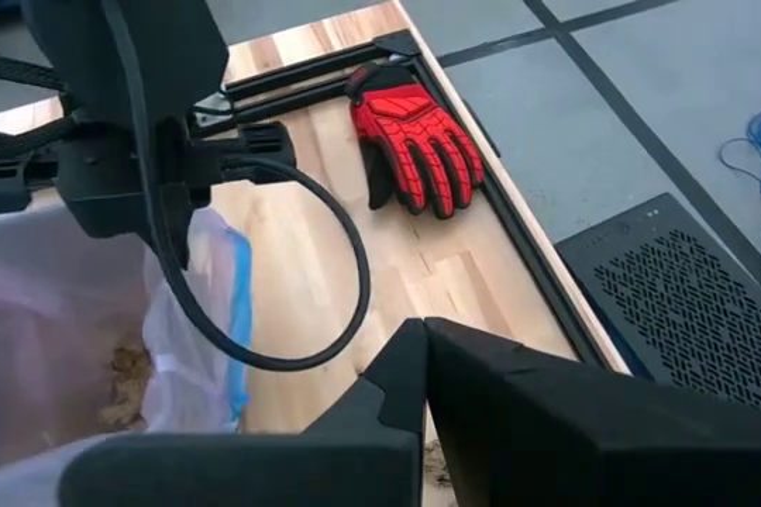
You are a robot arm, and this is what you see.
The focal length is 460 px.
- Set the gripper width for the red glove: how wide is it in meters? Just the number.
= 0.14
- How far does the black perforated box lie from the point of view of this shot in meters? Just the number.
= 0.68
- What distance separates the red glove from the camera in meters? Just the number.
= 0.55
